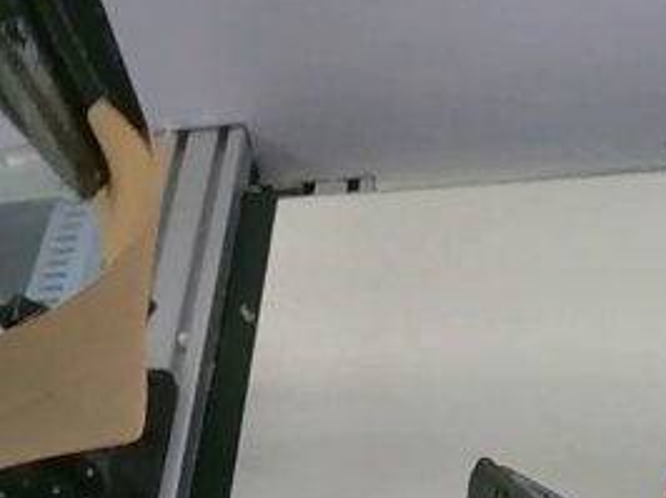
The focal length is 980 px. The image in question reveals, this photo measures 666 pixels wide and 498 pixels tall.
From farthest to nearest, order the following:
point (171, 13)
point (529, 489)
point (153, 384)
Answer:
point (171, 13)
point (153, 384)
point (529, 489)

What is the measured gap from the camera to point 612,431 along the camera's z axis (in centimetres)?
49.8

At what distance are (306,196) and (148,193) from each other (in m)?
0.526

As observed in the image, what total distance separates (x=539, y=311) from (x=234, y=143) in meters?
0.250

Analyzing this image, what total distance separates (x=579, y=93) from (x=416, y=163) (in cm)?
11.6

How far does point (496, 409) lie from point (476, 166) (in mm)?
224

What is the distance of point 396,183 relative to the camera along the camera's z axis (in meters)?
0.713

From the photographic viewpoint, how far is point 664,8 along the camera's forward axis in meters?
0.608

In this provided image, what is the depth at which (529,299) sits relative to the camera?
0.560m

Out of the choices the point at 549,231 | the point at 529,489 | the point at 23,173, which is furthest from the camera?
the point at 23,173

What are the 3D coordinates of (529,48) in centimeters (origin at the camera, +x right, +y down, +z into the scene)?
(11.7, -12.0, 63.5)

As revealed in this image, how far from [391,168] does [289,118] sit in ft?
0.270

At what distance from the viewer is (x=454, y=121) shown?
679 mm

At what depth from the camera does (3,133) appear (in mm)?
711

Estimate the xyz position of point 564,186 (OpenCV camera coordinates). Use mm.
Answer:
(135, -36, 612)

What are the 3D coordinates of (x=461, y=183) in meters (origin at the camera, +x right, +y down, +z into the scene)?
(0.084, -0.042, 0.684)

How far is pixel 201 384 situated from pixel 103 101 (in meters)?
0.436

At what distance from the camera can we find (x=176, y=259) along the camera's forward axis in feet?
2.050

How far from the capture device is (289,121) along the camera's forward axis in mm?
690

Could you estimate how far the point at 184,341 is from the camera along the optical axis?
577mm

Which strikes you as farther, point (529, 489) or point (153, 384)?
point (153, 384)

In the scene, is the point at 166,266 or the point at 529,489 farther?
the point at 166,266
